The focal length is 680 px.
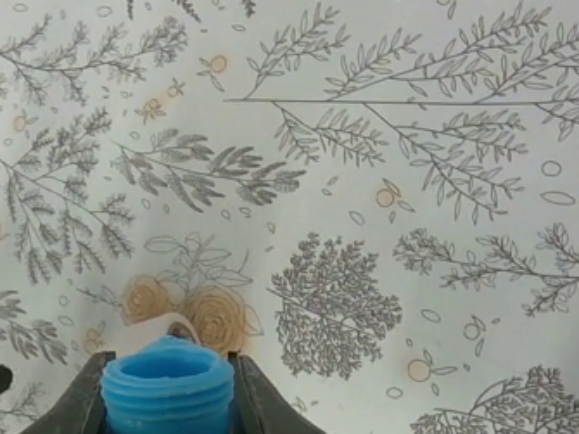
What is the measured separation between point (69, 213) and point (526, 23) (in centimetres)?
23.6

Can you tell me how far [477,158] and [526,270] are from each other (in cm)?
4.7

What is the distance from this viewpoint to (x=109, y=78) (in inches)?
14.30

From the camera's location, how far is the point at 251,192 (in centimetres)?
32.1

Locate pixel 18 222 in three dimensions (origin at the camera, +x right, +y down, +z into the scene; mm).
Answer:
(-159, 2, 380)

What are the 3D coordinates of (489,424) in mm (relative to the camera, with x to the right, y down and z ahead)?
(76, 80, 267)

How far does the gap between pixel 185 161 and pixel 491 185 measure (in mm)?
142

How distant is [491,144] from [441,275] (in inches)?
2.12

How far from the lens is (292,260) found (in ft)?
1.010

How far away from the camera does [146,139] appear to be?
349mm

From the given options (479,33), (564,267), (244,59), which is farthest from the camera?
(244,59)

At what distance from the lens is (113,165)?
0.356 m

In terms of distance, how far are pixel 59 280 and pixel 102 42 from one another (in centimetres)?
13.2

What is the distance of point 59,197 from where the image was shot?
1.210 feet

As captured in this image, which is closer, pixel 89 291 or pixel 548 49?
pixel 548 49

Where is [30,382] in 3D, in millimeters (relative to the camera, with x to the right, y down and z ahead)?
(-148, 94, 363)

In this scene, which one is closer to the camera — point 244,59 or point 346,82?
point 346,82

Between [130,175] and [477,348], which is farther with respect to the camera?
[130,175]

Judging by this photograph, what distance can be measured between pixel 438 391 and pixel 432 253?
0.055 metres

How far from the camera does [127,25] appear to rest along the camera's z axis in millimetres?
363

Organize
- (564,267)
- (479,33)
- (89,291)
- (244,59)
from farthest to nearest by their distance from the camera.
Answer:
(89,291)
(244,59)
(479,33)
(564,267)

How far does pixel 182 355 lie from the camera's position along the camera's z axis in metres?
0.113

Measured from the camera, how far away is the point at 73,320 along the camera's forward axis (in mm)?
355
